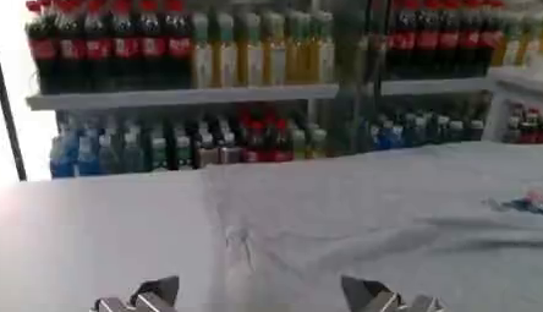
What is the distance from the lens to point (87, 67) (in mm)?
1080

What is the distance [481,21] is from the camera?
1314mm

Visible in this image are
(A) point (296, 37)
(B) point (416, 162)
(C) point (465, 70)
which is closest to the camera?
(B) point (416, 162)

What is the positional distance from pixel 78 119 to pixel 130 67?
34.7 centimetres

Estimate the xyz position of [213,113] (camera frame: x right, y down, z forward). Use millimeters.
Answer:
(-205, -146, 1407)

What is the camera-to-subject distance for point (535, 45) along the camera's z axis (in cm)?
138.6

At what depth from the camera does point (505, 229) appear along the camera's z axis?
35.3 centimetres

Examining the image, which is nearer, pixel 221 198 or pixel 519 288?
pixel 519 288

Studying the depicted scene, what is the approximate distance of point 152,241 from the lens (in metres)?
0.313

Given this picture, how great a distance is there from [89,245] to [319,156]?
1050 millimetres

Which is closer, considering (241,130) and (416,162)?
(416,162)

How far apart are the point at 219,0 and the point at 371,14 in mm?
569

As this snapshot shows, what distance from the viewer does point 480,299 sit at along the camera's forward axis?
0.269 meters

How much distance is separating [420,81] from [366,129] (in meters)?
0.258

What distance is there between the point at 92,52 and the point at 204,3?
49.8 centimetres

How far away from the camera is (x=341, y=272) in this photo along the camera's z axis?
288 mm

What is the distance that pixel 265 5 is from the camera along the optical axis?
1.473m

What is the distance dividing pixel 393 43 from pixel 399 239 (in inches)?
41.44

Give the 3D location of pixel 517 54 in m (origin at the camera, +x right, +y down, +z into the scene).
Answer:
(0.782, -0.320, 1.380)

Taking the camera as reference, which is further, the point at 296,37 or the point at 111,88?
the point at 296,37

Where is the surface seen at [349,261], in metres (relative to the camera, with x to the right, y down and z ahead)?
(0.057, 0.079, 0.301)

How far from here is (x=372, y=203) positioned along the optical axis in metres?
0.388

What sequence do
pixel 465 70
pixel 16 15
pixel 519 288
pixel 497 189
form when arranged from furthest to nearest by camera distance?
pixel 16 15, pixel 465 70, pixel 497 189, pixel 519 288
